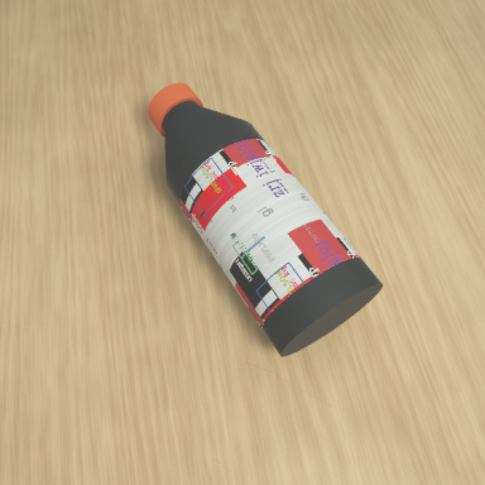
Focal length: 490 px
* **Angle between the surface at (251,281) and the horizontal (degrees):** 58 degrees
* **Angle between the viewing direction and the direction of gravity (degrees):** 26 degrees
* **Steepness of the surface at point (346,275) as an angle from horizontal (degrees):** 18 degrees
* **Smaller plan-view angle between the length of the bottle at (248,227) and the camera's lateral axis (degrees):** 57 degrees
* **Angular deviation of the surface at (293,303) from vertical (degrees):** 54 degrees
